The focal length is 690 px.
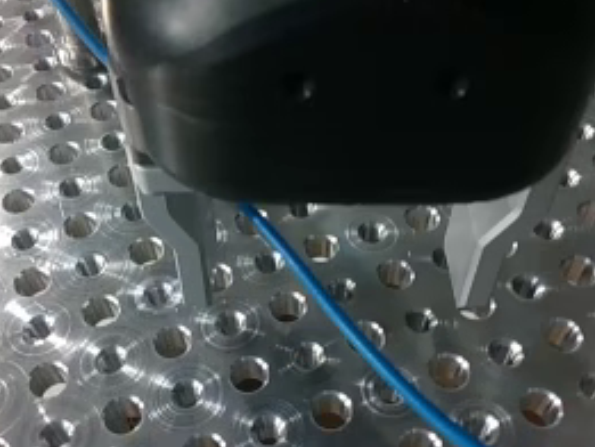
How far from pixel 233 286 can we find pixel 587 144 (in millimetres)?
109

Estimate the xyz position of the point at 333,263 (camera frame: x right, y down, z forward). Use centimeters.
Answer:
(0.9, 1.0, 17.4)

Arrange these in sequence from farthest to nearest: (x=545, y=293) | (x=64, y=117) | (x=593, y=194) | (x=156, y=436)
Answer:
(x=64, y=117) → (x=593, y=194) → (x=545, y=293) → (x=156, y=436)

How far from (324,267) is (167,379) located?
0.047 metres

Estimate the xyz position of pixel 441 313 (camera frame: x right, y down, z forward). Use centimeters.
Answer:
(3.4, 2.1, 16.5)

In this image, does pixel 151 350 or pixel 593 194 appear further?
pixel 593 194

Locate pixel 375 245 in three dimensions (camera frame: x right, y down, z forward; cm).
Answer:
(2.0, 0.6, 17.7)

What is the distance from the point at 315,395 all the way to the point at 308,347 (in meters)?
0.012

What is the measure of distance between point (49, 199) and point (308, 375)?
0.088m

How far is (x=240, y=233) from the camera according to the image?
0.593 ft

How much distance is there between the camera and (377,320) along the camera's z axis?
16.3cm

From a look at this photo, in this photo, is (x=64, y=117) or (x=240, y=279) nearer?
(x=240, y=279)

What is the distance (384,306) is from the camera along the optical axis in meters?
0.166

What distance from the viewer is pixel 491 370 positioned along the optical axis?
6.10 inches

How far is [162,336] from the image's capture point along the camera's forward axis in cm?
16.2

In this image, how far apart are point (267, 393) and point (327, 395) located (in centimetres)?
1.3

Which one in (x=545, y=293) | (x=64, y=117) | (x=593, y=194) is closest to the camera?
(x=545, y=293)

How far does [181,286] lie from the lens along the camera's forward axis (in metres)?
0.160

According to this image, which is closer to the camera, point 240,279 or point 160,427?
point 160,427

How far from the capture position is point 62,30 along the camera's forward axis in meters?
0.217

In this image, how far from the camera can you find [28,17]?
0.796 feet

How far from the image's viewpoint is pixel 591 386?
0.507ft

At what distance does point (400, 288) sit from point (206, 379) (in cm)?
5.2
